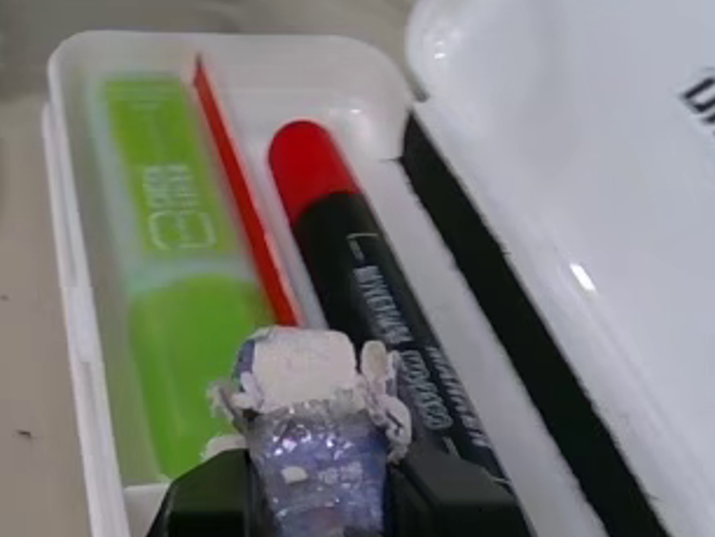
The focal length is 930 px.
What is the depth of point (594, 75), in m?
0.209
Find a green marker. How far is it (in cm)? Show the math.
Location: (195, 293)
Endpoints: (123, 281), (246, 254)
Span in pixels = √((246 − 123)² + (281 − 254)²) = 126 px
Real span ≈ 2.5 cm
Distance from the camera = focal length × real span / span in pixels = 930 × 2.5 / 126 = 18.5 cm
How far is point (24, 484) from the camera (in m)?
0.162
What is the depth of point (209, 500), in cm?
8.0
